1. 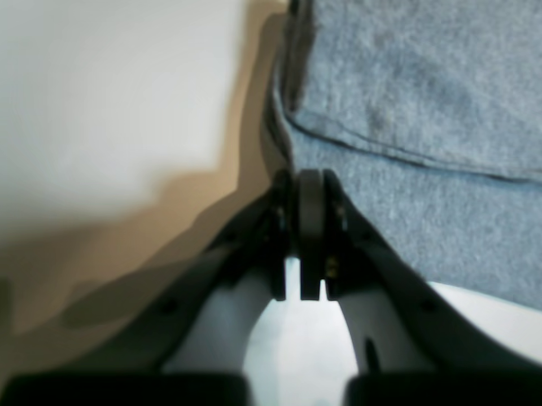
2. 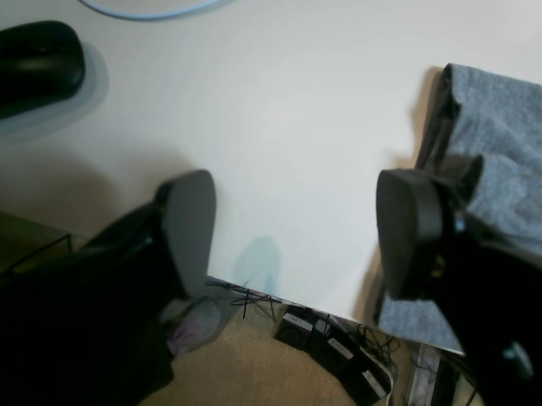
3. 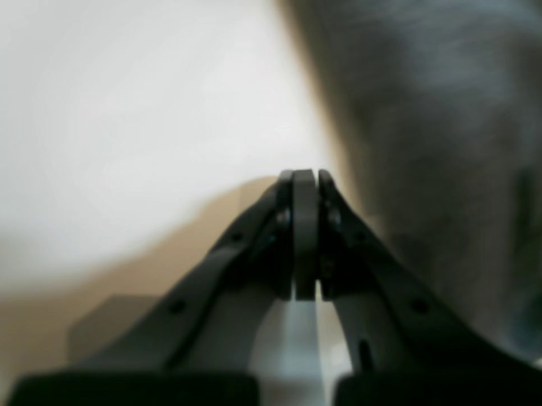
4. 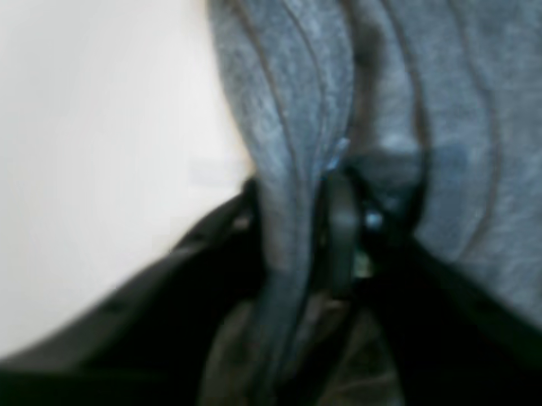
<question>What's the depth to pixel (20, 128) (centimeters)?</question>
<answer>11.6 centimeters.</answer>
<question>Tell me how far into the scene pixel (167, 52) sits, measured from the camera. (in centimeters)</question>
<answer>9.7 centimeters.</answer>
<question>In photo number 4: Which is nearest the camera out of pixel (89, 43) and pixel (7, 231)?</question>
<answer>Pixel (89, 43).</answer>
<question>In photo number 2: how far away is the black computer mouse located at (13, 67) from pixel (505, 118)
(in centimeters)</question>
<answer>35.6 centimeters.</answer>
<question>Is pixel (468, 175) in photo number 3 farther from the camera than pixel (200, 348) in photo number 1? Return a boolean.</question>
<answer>True</answer>
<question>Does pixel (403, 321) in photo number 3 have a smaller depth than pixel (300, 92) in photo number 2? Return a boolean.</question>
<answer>True</answer>
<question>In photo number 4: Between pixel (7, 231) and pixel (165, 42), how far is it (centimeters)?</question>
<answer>9.8 centimeters.</answer>
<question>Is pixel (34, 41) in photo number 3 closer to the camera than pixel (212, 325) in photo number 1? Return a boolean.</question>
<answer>False</answer>
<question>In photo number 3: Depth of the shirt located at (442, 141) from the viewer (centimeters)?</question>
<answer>13.2 centimeters.</answer>
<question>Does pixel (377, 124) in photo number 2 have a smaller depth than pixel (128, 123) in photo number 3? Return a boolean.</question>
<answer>False</answer>
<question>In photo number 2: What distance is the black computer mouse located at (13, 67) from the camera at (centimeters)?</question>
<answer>24.2 centimeters.</answer>
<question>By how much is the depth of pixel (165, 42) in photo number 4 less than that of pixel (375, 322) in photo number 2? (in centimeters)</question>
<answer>10.9 centimeters.</answer>
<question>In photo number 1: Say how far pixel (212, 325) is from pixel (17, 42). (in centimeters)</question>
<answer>11.6 centimeters.</answer>
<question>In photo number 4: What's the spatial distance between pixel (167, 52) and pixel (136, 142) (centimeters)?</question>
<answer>3.1 centimeters.</answer>
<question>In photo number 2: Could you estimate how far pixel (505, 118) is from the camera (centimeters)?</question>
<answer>20.0 centimeters.</answer>
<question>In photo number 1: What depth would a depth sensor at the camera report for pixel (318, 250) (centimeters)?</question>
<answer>9.6 centimeters.</answer>
